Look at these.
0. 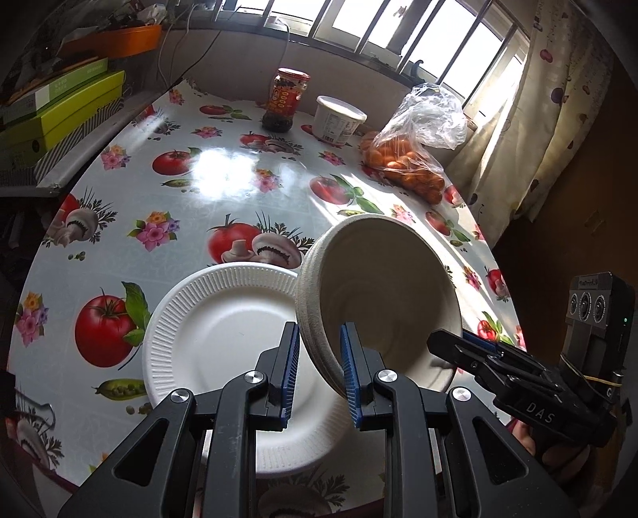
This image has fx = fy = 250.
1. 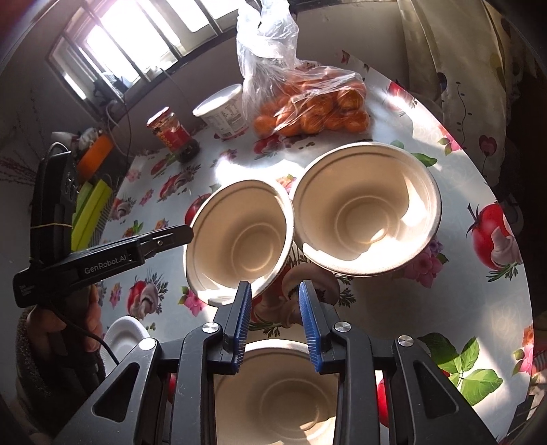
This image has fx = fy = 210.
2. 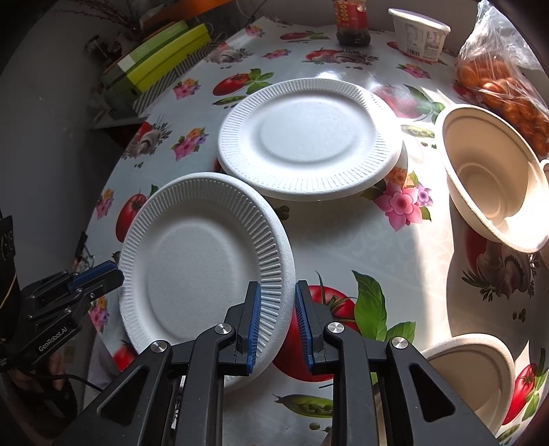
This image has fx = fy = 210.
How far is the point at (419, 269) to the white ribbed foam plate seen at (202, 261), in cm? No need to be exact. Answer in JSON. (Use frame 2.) {"value_cm": 16}
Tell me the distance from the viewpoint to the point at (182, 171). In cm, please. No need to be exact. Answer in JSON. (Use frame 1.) {"value_cm": 44}
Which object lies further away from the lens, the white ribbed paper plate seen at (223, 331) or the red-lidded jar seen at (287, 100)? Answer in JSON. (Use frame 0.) {"value": "red-lidded jar"}
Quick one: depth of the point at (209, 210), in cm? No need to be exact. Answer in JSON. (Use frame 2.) {"value_cm": 16}
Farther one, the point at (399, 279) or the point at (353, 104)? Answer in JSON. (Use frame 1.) {"value": "point at (353, 104)"}
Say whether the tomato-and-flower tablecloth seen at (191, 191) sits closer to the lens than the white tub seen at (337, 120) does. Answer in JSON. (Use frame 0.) {"value": true}
